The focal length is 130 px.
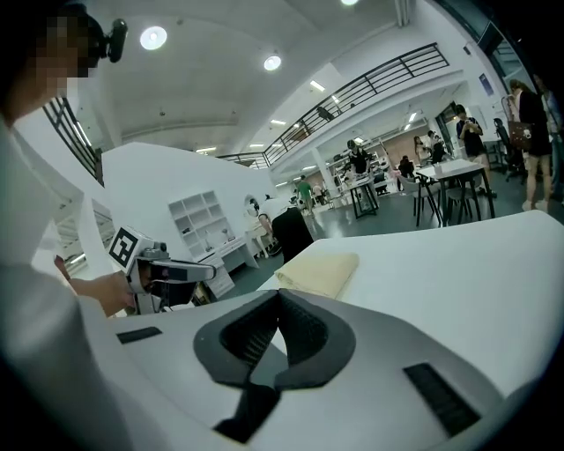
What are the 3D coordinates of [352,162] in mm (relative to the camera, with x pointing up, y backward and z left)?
(1464, -2809, -1747)

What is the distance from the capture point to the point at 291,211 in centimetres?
153.6

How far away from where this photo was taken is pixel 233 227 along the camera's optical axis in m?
3.026

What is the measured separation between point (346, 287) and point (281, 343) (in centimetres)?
24.7

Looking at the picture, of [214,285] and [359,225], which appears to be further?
[359,225]

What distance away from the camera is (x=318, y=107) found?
156.28 inches

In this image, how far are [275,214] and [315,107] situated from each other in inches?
194.86

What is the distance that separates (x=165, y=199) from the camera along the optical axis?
2.124 meters

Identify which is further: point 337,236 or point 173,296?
point 337,236

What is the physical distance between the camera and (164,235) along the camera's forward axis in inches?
79.42

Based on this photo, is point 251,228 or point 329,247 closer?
point 329,247

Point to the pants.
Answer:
[320, 269]

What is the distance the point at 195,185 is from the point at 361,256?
10.437ft

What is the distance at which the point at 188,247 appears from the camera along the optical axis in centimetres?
223.3

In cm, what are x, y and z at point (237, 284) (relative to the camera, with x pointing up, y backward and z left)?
(-115.2, -231.3, 79.5)

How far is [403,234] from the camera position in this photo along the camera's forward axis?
443mm

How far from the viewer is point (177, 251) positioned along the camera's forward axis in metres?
2.128

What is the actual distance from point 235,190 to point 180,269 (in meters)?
3.363
